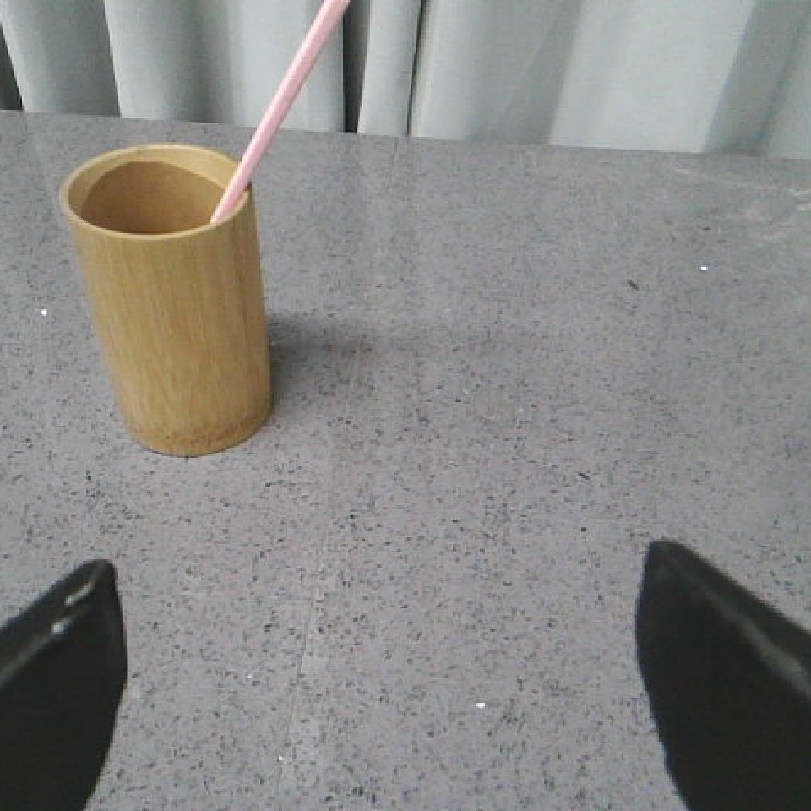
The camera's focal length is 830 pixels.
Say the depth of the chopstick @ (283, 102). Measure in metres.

0.33 metres

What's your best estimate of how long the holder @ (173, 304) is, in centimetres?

15 centimetres

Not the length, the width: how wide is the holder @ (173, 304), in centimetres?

8 centimetres

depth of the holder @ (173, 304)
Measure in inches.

14 inches

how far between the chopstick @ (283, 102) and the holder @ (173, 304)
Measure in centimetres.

9 centimetres

